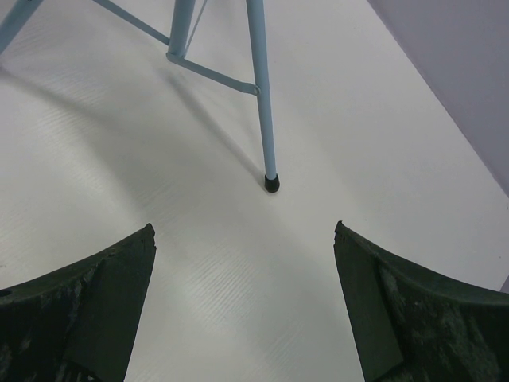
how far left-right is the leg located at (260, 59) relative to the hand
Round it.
Right: 1 centimetre.
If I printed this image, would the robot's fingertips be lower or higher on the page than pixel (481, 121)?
The robot's fingertips are lower in the image.
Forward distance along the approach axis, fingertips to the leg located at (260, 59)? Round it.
Roughly 18 centimetres.
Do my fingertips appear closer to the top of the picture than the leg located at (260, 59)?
No.
